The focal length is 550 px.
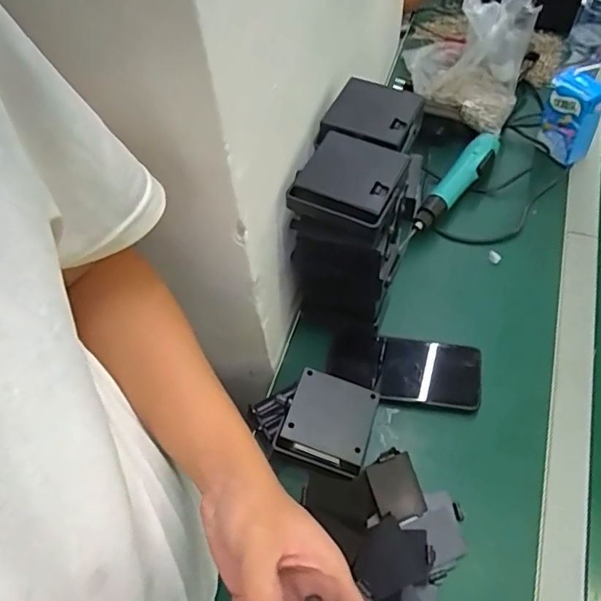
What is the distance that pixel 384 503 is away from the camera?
1.712ft

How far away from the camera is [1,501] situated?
9.67 inches

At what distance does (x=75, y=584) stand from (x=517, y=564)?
407mm

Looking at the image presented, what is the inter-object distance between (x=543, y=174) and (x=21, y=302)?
0.764m

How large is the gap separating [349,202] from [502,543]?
1.175 ft

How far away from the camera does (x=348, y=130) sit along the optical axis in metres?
0.546

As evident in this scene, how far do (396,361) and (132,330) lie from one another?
32.9 centimetres

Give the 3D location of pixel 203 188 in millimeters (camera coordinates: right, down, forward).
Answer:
(-73, -84, 417)

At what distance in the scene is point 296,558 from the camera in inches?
12.13

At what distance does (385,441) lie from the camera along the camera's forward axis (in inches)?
22.64

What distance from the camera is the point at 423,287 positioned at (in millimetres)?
703

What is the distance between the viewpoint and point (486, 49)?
777 millimetres

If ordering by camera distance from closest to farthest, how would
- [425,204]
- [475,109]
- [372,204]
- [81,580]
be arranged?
[81,580]
[372,204]
[425,204]
[475,109]

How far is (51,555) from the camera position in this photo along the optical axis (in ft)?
0.884

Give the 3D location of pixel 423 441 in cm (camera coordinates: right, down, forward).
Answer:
(13.1, 14.9, 57.4)

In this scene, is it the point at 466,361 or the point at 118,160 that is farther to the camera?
the point at 466,361

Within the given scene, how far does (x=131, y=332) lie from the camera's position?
37.8 cm

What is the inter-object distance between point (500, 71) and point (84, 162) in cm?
72.1

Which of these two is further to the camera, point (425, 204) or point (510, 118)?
point (510, 118)

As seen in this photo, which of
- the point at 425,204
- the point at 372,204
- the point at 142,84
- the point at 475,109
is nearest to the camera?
the point at 142,84

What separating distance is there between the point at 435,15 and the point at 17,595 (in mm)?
1108

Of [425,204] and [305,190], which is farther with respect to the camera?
[425,204]

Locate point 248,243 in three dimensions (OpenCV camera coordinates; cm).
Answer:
(-4.4, -4.8, 46.3)
